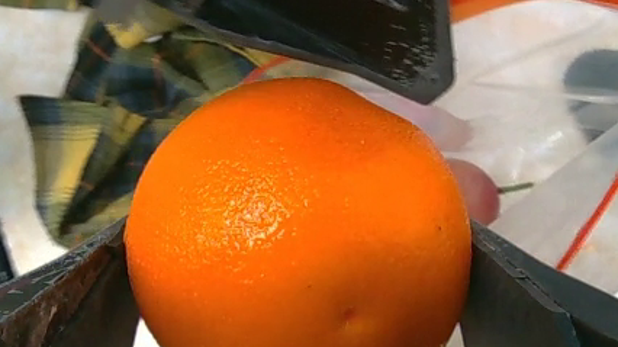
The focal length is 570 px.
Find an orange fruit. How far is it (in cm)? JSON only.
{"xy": [298, 228], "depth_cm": 9.9}
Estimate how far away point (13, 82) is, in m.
0.438
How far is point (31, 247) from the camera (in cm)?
39.2
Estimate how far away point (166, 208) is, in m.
0.107
